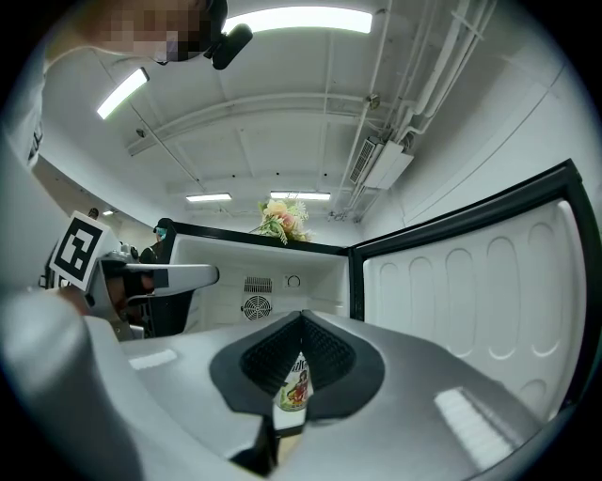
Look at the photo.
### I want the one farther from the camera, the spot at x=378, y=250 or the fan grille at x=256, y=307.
The fan grille at x=256, y=307 is the more distant one.

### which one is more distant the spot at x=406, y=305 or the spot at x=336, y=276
It's the spot at x=336, y=276.

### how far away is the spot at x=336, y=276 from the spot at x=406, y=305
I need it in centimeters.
Somewhere around 19.0 cm.

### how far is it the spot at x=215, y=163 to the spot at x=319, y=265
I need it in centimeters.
Around 338.2 cm, point to point.

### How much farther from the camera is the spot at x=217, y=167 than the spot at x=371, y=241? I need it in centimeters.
Close to 241.7 cm.

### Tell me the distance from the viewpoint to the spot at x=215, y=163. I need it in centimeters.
259.2 cm, roughly.

